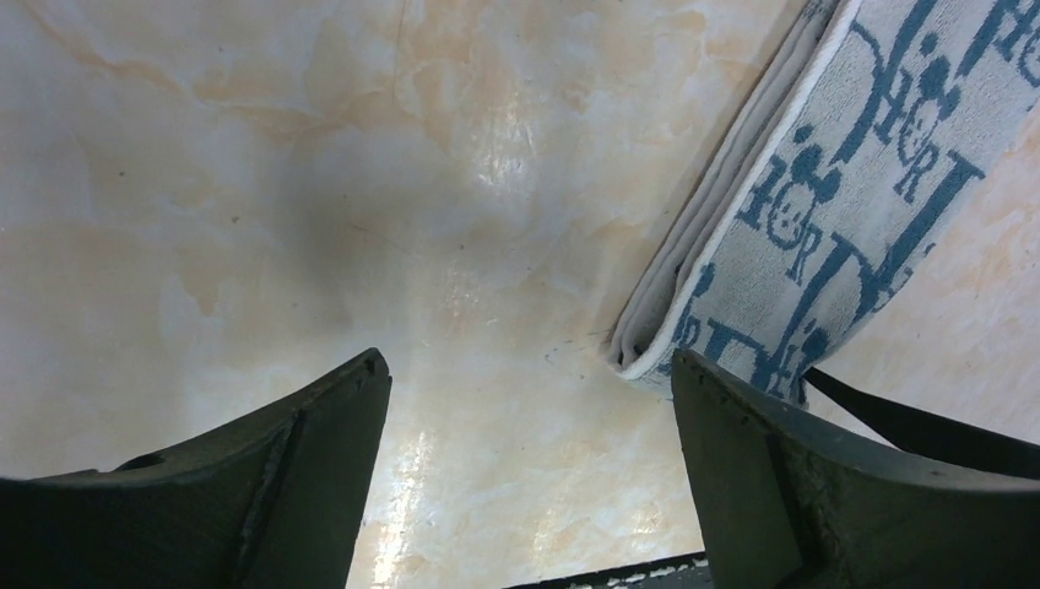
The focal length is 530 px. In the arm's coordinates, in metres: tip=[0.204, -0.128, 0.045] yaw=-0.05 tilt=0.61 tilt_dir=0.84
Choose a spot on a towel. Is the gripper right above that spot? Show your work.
Towel: at (893, 98)
Going straight down, the gripper lands at: (484, 312)
Error right in the image: about 0.155 m
Error up in the image: about 0.067 m
Image right, in the arm's axes = (cos(yaw), sin(yaw)) = (cos(-0.05), sin(-0.05)) = (0.999, -0.050)
Image up, in the arm's axes = (-sin(yaw), cos(yaw)) = (0.050, 0.999)
Move = error right * image right + error up * image up = 0.155 * (0.999, -0.050) + 0.067 * (0.050, 0.999) = (0.158, 0.059) m
Goal = tip + move = (0.204, -0.128) + (0.158, 0.059) = (0.362, -0.069) m
Distance to move = sqrt(0.158^2 + 0.059^2) = 0.169 m
Lined up (within 0.02 m)? 0.169 >= 0.02, so no
